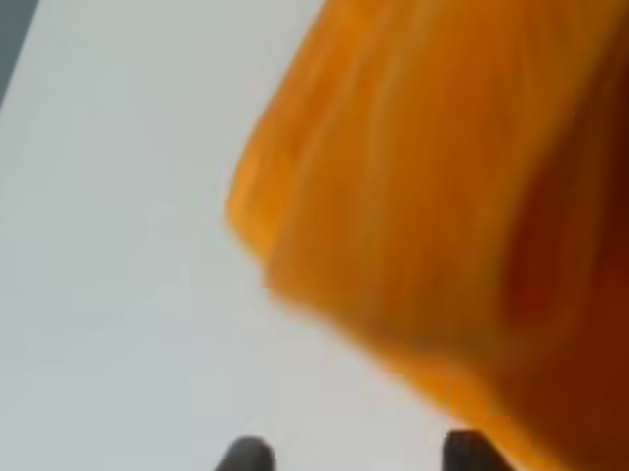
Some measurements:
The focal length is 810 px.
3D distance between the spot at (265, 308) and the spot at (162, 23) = 8.6cm
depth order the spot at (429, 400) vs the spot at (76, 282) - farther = The spot at (76, 282)
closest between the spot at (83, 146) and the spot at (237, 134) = The spot at (237, 134)
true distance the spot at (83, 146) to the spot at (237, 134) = 5.8cm
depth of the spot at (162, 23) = 22.8cm
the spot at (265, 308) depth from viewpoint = 20.3cm
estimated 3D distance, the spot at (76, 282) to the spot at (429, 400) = 11.7cm
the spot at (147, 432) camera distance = 22.2cm
